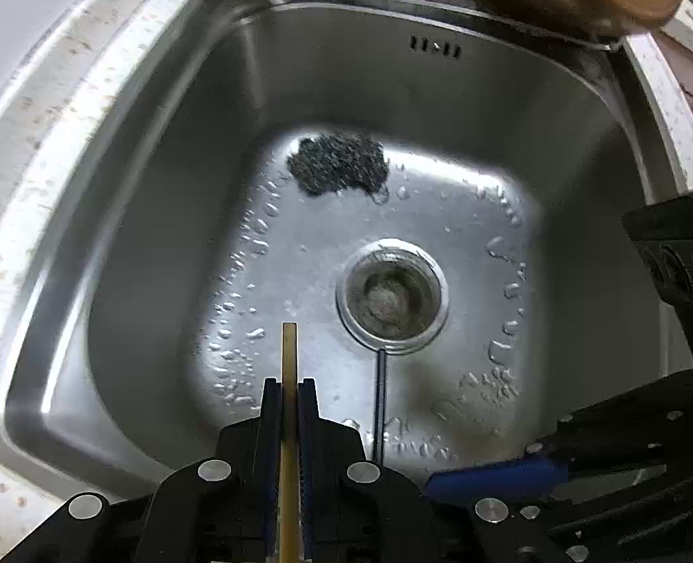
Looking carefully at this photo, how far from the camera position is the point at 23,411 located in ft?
0.500

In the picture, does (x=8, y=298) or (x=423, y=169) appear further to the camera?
(x=423, y=169)

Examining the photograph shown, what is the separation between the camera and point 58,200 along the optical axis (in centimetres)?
18.6

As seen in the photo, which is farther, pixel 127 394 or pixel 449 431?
pixel 449 431

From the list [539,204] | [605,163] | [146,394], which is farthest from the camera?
[539,204]

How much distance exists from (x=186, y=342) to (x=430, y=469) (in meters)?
0.245

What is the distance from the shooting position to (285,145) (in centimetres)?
42.4

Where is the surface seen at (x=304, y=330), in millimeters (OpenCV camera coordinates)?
(-39, 46, 378)

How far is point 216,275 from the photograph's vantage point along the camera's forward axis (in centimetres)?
36.8

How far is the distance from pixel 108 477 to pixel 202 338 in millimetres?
205

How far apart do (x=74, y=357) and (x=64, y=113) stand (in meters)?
0.173

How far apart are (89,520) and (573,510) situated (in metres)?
0.124

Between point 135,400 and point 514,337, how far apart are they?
1.125ft

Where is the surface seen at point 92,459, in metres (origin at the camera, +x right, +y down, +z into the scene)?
(-0.120, 0.086, 0.156)

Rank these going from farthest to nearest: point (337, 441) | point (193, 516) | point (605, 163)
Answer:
point (605, 163), point (337, 441), point (193, 516)

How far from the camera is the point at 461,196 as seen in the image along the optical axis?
0.438m

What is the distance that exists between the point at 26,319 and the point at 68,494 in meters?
0.092

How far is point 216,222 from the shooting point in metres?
0.357

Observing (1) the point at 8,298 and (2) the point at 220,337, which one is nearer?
(1) the point at 8,298

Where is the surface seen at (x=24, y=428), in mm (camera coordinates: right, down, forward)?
(-159, 74, 149)

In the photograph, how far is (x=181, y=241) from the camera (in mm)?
291

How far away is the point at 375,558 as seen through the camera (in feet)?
0.200

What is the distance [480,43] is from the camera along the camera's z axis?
304mm
